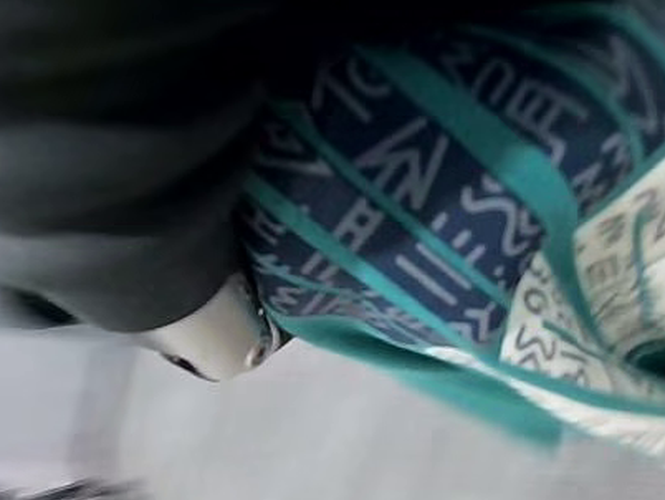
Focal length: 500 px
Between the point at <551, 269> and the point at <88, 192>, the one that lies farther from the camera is the point at <551, 269>.
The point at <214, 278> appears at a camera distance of 7.7 centimeters.
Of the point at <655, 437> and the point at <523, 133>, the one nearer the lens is the point at <523, 133>.
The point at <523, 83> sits 7.7 centimeters from the camera.
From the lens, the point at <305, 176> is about 7.2 centimeters away.
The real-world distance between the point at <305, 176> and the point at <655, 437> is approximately 9.4 centimeters.
